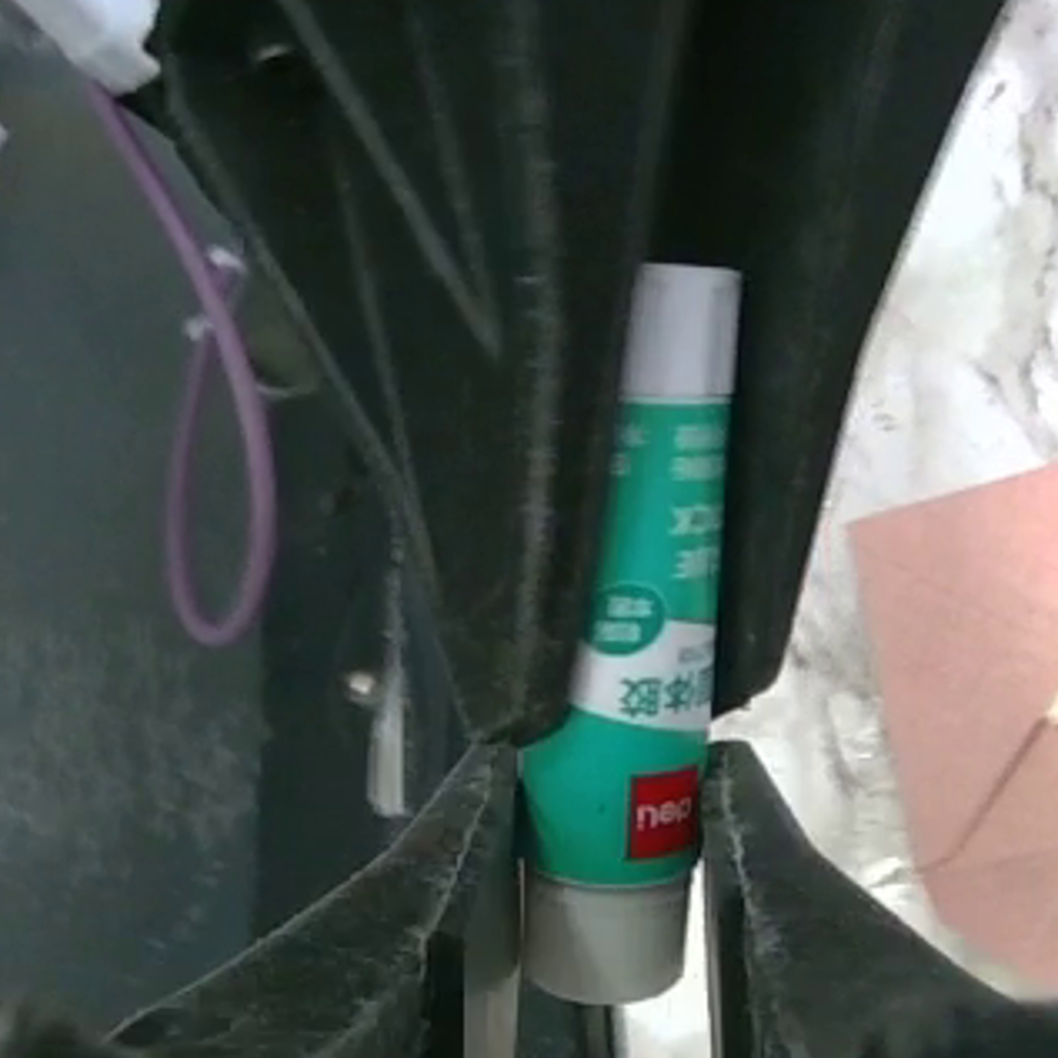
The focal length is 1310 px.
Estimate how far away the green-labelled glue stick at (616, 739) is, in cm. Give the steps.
Real span ~ 7.2 cm
Edge pixels: (593, 1003), (658, 265)
Span in pixels = sqrt((658 - 593)**2 + (1003 - 265)**2) = 741 px
Distance = focal length * real span / span in pixels = 1310 * 7.2 / 741 = 12.7 cm
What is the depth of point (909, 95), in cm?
11.6
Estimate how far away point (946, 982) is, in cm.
8.1
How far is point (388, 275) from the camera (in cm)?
12.8
